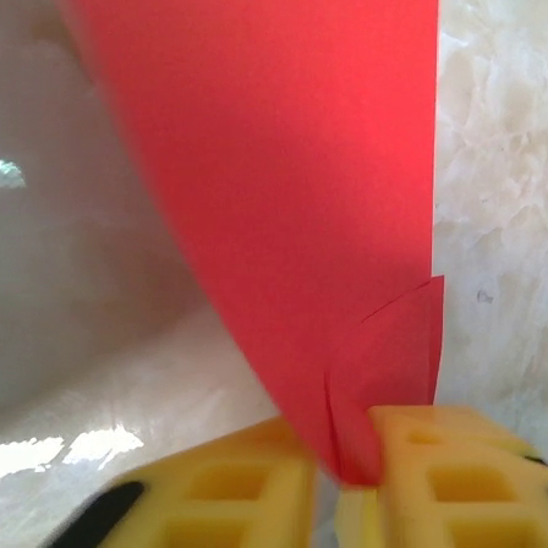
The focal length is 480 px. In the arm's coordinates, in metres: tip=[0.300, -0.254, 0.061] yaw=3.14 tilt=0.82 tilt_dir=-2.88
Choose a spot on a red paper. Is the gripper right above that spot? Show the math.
Red paper: at (270, 83)
Where the gripper would land: (219, 356)
Offset right in the picture: about 0.017 m
Offset up in the picture: about 0.069 m
Picture right, in the arm's axes = (cos(yaw), sin(yaw)) = (cos(3.14), sin(3.14)) = (-1.000, 0.002)
Picture up, in the arm's axes = (-sin(yaw), cos(yaw)) = (-0.002, -1.000)
Move = offset right * picture right + offset up * picture up = 0.017 * (-1.000, 0.002) + 0.069 * (-0.002, -1.000) = (-0.017, -0.069) m
Target = tip + move = (0.300, -0.254) + (-0.017, -0.069) = (0.283, -0.323) m
Length of the move = sqrt((-0.017)^2 + (-0.069)^2) = 0.071 m
Lined up (within 0.02 m)? 0.071 >= 0.02, so no
